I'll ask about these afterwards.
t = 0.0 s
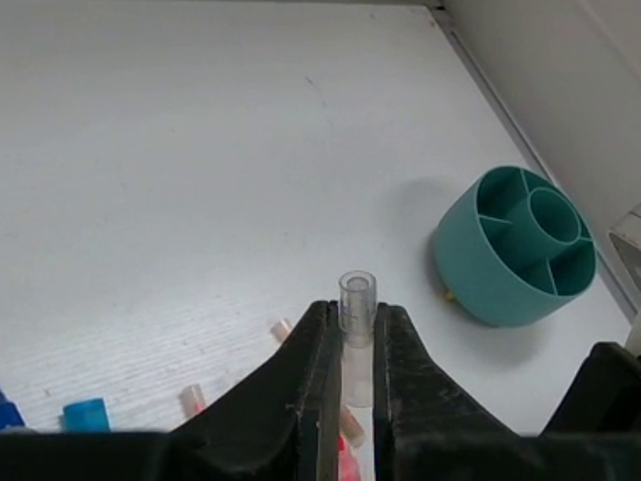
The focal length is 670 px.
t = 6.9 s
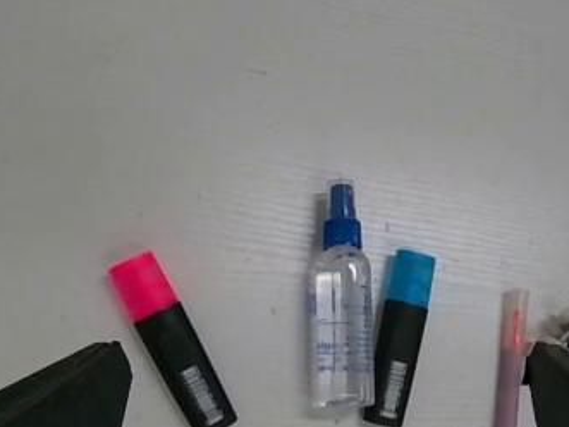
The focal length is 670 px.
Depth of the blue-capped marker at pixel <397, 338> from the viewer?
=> Roughly 38.6 cm.
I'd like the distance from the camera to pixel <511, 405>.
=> Roughly 39.7 cm.
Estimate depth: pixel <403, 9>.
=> Roughly 46.0 cm.
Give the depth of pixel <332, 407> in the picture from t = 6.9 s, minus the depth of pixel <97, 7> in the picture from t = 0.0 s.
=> -29.0 cm.
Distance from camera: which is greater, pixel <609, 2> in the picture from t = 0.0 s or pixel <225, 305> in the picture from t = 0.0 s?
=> Pixel <609, 2> in the picture from t = 0.0 s.
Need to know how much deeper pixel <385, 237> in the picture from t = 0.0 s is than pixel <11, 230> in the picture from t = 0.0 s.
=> Roughly 15.3 cm.
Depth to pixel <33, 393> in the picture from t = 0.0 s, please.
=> Roughly 45.8 cm.
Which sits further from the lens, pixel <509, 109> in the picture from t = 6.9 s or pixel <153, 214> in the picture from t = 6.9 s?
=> Pixel <509, 109> in the picture from t = 6.9 s.
